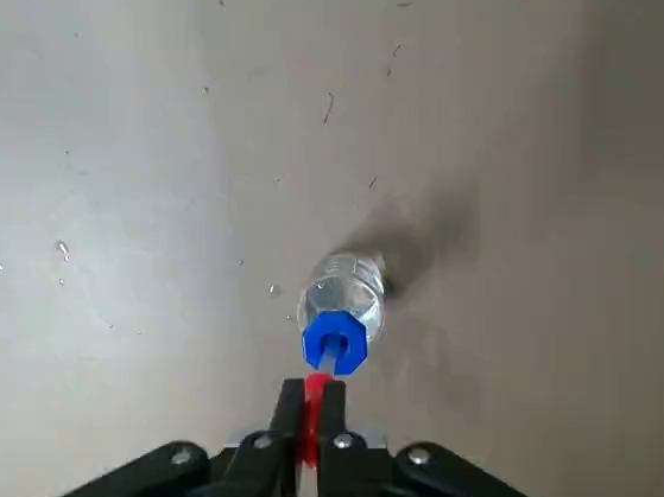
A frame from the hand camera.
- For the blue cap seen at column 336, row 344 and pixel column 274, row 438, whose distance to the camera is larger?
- the blue cap seen at column 336, row 344
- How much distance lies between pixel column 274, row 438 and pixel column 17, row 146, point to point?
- 13.3 inches
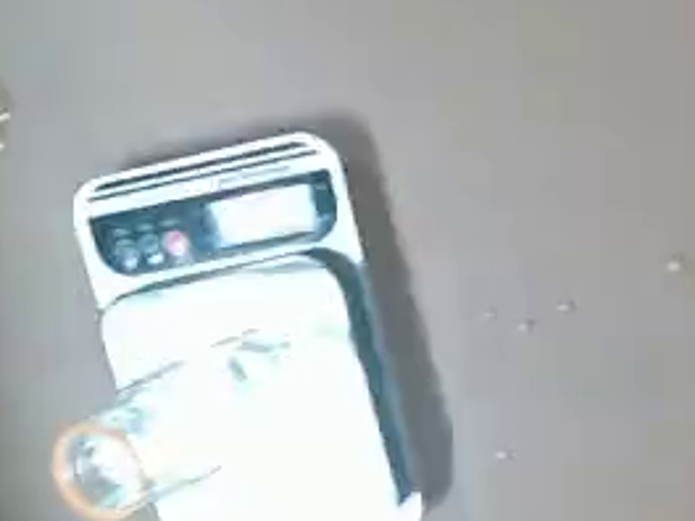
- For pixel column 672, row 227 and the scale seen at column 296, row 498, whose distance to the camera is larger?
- the scale seen at column 296, row 498
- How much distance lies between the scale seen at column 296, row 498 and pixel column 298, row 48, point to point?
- 8.7 inches
